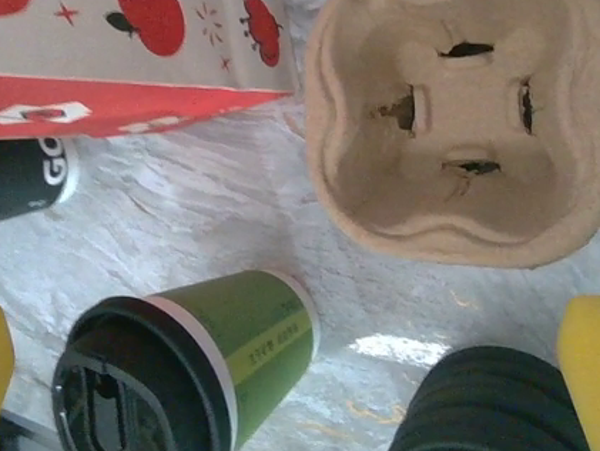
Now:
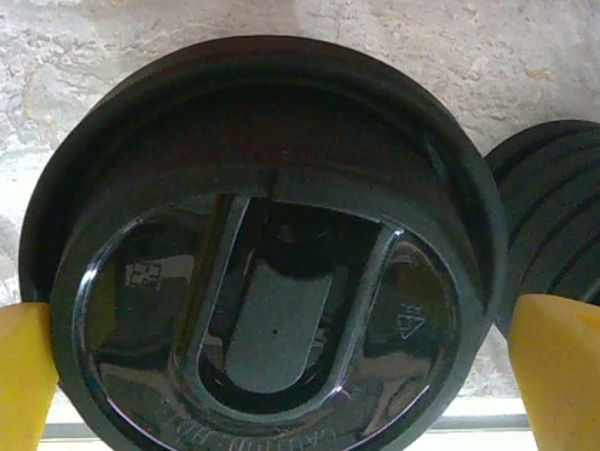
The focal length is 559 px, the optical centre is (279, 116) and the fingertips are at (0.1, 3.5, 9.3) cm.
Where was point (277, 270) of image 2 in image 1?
[101, 395]
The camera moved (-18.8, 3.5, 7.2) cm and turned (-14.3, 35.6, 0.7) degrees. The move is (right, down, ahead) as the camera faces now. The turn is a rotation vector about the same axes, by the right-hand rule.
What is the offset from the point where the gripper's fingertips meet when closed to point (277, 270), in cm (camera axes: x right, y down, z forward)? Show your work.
Match in image 1: (101, 395)
Lens distortion: small
With the camera's turn undone = (101, 395) rotated by (14.3, -35.6, -0.7) degrees = (-397, 337)
Shift in x = -397 - 277 = -674 px
Pixels from centre = -397 - 279 = -676 px
Depth = (focal length * move right - pixels from centre * move ahead) / shift = (559 * (-18.8) - (-676) * 7.2) / (-674) = (-10509.2 - (-4867.2)) / (-674) = -5642 / (-674) = 8.4 cm
Right of the camera = (x - centre x) * depth / focal length = (277 - 279) * 8.4 / 559 = 0.0 cm
Down from the camera = (y - centre y) * depth / focal length = (270 - 116) * 8.4 / 559 = 2.3 cm
From the fingertips = (right, down, depth) - fingertips = (0.0, 2.3, 8.4) - (0.1, 3.5, 9.3) = (-0.1, -1.2, -0.9) cm
Between the fingers? maybe
